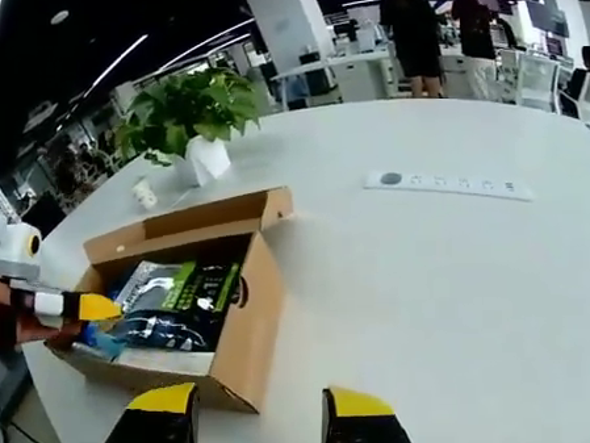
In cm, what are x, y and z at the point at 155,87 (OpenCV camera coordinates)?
(-27.8, -29.4, 48.3)

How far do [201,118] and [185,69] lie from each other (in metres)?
6.124

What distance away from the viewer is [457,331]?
216 mm

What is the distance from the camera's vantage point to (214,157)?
2.218ft

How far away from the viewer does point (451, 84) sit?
228.2 cm

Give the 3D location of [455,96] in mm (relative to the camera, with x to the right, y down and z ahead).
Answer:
(1669, -1321, 2314)

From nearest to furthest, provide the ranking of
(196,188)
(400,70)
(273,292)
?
(273,292)
(196,188)
(400,70)

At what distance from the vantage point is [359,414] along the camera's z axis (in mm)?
73

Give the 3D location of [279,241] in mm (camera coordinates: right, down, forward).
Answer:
(-23, 29, 404)

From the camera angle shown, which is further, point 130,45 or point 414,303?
point 130,45

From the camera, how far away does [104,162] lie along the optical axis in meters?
4.419

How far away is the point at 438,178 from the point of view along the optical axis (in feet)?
1.395

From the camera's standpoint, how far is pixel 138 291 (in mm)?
271

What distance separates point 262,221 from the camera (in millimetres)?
274

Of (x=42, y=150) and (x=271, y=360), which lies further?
(x=42, y=150)

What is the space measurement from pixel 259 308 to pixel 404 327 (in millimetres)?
141

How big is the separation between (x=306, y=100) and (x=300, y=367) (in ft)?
14.800

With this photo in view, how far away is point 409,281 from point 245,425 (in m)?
0.221

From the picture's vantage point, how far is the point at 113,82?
183.87 inches

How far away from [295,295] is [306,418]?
145 mm

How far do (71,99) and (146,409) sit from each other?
680.2 cm

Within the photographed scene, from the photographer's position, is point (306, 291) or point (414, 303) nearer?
point (414, 303)

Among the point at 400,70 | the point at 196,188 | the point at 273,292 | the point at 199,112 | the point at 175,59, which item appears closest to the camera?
the point at 273,292
